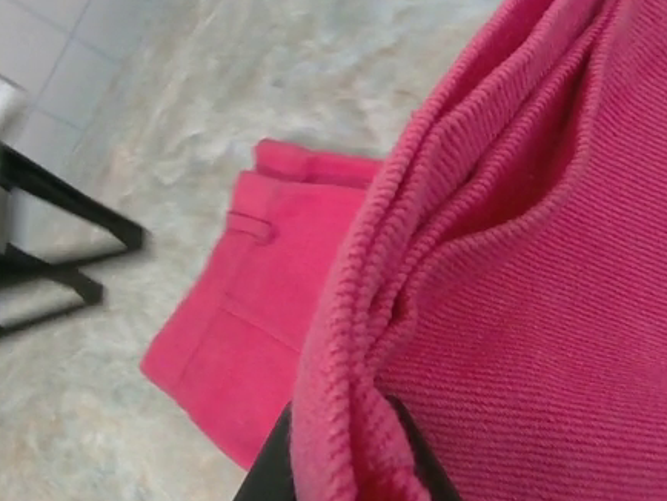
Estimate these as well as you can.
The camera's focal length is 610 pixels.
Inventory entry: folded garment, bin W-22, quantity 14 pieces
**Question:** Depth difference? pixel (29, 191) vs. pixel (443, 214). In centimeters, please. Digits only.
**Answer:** 14.5

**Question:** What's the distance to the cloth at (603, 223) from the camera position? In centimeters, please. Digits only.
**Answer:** 14.5

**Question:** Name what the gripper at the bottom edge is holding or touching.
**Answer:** Pinkish-red ribbed fabric

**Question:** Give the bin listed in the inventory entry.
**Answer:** W-22

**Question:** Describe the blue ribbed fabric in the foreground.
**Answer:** The ribbed fabric in the foreground is pinkish red, not blue.

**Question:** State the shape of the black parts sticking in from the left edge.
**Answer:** Long and narrow, like bars

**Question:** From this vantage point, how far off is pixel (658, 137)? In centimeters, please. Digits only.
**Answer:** 15.2

